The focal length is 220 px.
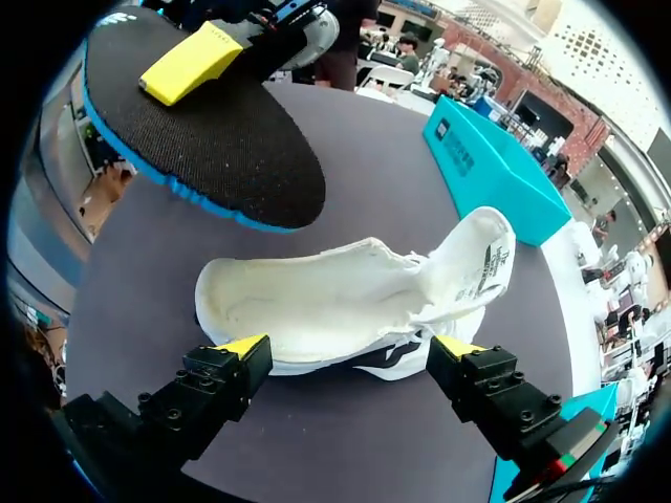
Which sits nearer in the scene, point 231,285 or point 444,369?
point 444,369

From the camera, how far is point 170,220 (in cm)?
22.9

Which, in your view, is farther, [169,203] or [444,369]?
[169,203]

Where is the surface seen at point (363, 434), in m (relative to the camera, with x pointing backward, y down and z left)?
(-0.170, 0.178, -0.012)

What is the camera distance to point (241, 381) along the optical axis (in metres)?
0.069

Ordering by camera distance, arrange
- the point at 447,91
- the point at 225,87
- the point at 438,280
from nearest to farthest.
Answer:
the point at 225,87
the point at 438,280
the point at 447,91

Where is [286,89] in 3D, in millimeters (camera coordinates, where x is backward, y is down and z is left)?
(-541, -545, 209)

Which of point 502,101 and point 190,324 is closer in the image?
point 190,324

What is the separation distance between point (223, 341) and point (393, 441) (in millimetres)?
197

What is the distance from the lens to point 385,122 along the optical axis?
0.536 metres

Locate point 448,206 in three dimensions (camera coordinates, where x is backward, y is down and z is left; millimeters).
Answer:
(-387, -97, -186)

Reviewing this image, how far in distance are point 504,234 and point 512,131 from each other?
21.787 ft

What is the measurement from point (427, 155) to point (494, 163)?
0.221m

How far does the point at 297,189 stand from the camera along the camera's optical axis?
9.1 cm

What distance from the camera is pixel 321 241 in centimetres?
27.5

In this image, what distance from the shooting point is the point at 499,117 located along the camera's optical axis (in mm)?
2948

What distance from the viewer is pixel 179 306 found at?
0.185 meters

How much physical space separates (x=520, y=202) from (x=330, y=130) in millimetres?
418

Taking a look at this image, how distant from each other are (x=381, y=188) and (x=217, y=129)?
1.069 feet

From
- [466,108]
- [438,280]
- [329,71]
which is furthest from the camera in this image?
[329,71]

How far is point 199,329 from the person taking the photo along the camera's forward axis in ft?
0.596

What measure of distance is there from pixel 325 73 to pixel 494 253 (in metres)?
1.851

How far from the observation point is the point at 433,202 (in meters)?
0.380
